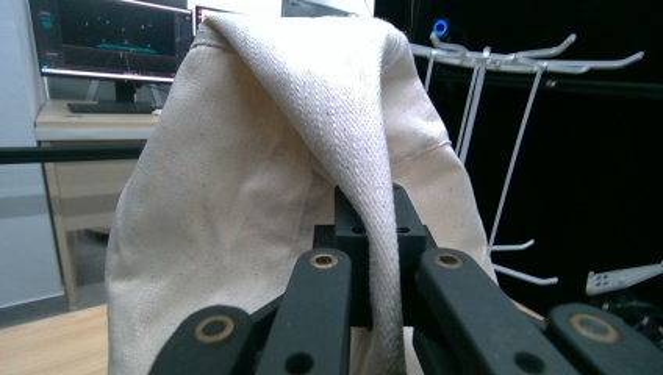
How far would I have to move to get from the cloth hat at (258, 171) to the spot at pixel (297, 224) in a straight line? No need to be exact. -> A straight line from the cloth hat at (258, 171) to the spot at pixel (297, 224) would be 30 mm long.
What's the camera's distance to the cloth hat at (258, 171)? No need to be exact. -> Along the camera's viewing axis, the cloth hat at (258, 171) is 148 mm out.
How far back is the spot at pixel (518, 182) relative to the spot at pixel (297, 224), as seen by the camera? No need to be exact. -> The distance from the camera to the spot at pixel (518, 182) exceeds that to the spot at pixel (297, 224) by 1025 mm.
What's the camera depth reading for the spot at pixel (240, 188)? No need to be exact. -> Looking through the camera, the spot at pixel (240, 188) is about 145 mm away.
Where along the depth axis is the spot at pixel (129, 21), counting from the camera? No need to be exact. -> From the lens, the spot at pixel (129, 21) is about 1507 mm away.
